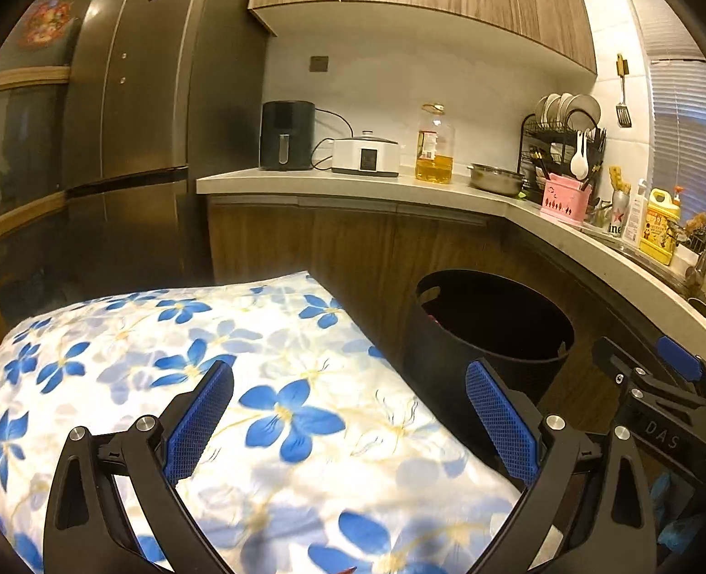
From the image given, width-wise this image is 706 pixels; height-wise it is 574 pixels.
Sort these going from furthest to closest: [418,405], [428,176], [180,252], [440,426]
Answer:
[428,176], [180,252], [418,405], [440,426]

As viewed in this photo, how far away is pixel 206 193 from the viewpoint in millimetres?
777

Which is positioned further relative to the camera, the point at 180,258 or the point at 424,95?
the point at 424,95

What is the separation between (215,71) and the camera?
0.664m

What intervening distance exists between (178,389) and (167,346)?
8.7cm

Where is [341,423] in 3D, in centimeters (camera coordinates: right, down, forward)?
(-1.0, 12.7, 24.1)

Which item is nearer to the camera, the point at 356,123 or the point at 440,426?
the point at 440,426

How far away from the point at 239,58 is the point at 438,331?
1.204 meters

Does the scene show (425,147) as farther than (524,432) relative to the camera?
Yes

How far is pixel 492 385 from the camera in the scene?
3.52 inches

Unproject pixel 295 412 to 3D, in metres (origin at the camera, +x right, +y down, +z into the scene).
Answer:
(-0.055, 0.119, 0.245)

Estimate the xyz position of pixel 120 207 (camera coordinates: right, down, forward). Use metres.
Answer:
(-0.780, -0.266, 0.676)

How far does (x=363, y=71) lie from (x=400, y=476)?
56.87 inches

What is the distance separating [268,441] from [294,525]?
0.081 m

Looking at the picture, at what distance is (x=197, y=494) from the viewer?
148mm

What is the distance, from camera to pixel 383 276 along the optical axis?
89.1 cm

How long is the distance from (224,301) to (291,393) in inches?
9.62

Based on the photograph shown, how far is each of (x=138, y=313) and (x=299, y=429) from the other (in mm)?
326

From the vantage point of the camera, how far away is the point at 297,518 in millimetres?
150

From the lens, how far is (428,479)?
0.622 feet

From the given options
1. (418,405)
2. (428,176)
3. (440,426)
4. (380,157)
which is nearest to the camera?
(440,426)

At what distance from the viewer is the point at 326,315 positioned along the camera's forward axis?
0.433 meters

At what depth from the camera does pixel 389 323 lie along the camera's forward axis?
970mm
